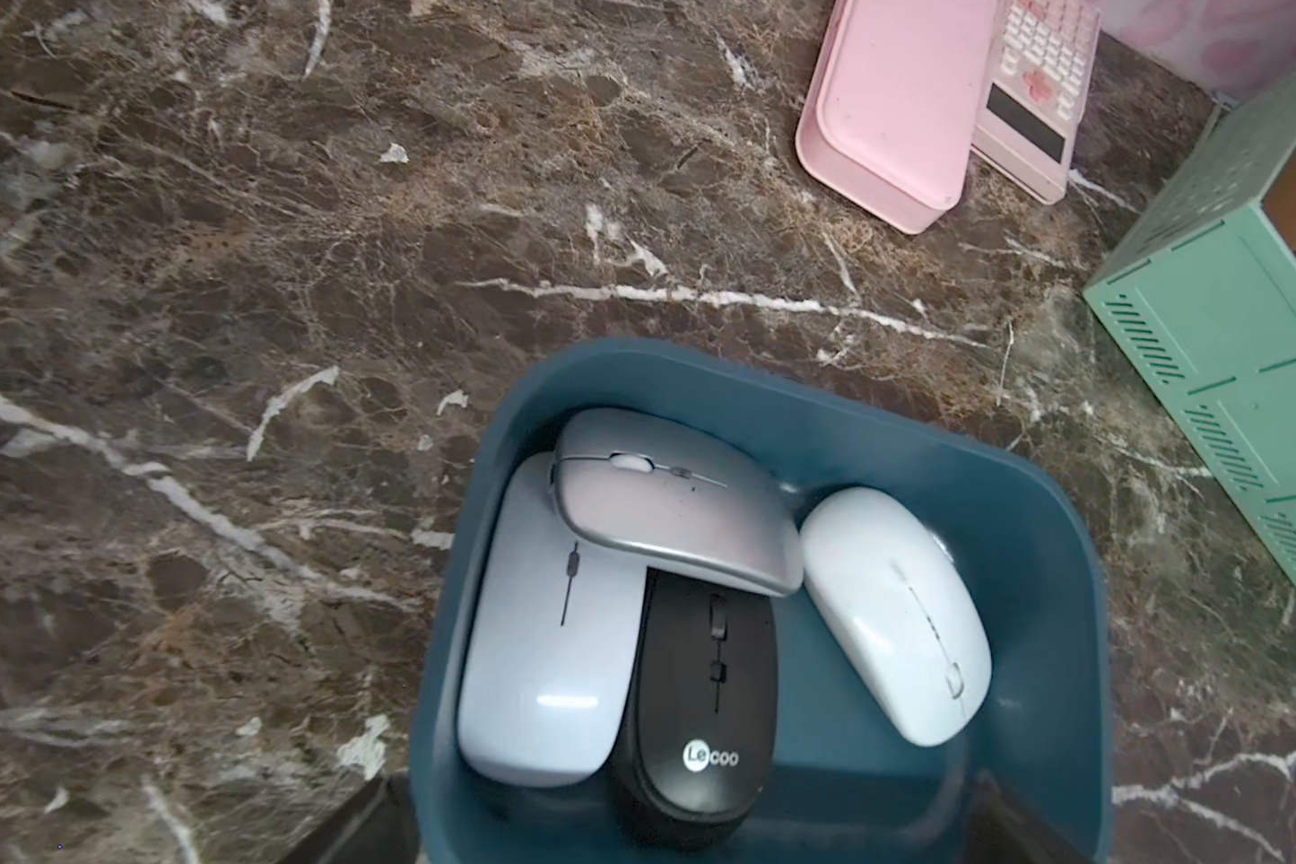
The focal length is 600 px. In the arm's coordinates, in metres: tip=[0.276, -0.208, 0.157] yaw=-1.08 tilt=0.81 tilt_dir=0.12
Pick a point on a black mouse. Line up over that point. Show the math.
Black mouse: pixel (699, 706)
Going straight down, the gripper lands at: (559, 725)
Offset right in the image ≈ 0.048 m
Offset up in the image ≈ 0.004 m
Image right, in the arm's axes = (cos(yaw), sin(yaw)) = (cos(-1.08), sin(-1.08)) = (0.471, -0.882)
Image up, in the arm's axes = (-sin(yaw), cos(yaw)) = (0.882, 0.471)
Move = offset right × image right + offset up × image up = 0.048 × (0.471, -0.882) + 0.004 × (0.882, 0.471) = (0.026, -0.040) m
Goal = tip + move = (0.276, -0.208) + (0.026, -0.040) = (0.302, -0.248) m
Distance to move = √(0.026² + (-0.040)²) = 0.048 m
Lined up already (within 0.02 m)? 0.048 ≥ 0.02, so no
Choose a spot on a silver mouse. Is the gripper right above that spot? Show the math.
Silver mouse: pixel (672, 509)
Going straight down, the gripper lands at: (559, 725)
Offset right in the image ≈ 0.032 m
Offset up in the image ≈ 0.067 m
Image right, in the arm's axes = (cos(yaw), sin(yaw)) = (cos(-1.08), sin(-1.08)) = (0.471, -0.882)
Image up, in the arm's axes = (-sin(yaw), cos(yaw)) = (0.882, 0.471)
Move = offset right × image right + offset up × image up = 0.032 × (0.471, -0.882) + 0.067 × (0.882, 0.471) = (0.074, 0.003) m
Goal = tip + move = (0.276, -0.208) + (0.074, 0.003) = (0.350, -0.205) m
Distance to move = √(0.074² + 0.003²) = 0.074 m
Lined up (within 0.02 m)? 0.074 ≥ 0.02, so no
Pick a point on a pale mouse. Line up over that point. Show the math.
Pale mouse: pixel (542, 640)
Going straight down, the gripper lands at: (559, 725)
Offset right in the image ≈ -0.007 m
Offset up in the image ≈ 0.025 m
Image right, in the arm's axes = (cos(yaw), sin(yaw)) = (cos(-1.08), sin(-1.08)) = (0.471, -0.882)
Image up, in the arm's axes = (-sin(yaw), cos(yaw)) = (0.882, 0.471)
Move = offset right × image right + offset up × image up = -0.007 × (0.471, -0.882) + 0.025 × (0.882, 0.471) = (0.019, 0.018) m
Goal = tip + move = (0.276, -0.208) + (0.019, 0.018) = (0.295, -0.190) m
Distance to move = √(0.019² + 0.018²) = 0.026 m
Lined up already (within 0.02 m)? 0.026 ≥ 0.02, so no
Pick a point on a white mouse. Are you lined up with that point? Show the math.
White mouse: pixel (896, 612)
Going straight down, the gripper lands at: (559, 725)
Offset right in the image ≈ 0.133 m
Offset up in the image ≈ 0.035 m
Image right, in the arm's axes = (cos(yaw), sin(yaw)) = (cos(-1.08), sin(-1.08)) = (0.471, -0.882)
Image up, in the arm's axes = (-sin(yaw), cos(yaw)) = (0.882, 0.471)
Move = offset right × image right + offset up × image up = 0.133 × (0.471, -0.882) + 0.035 × (0.882, 0.471) = (0.094, -0.101) m
Goal = tip + move = (0.276, -0.208) + (0.094, -0.101) = (0.370, -0.309) m
Distance to move = √(0.094² + (-0.101)²) = 0.138 m
Lined up (within 0.02 m)? 0.138 ≥ 0.02, so no
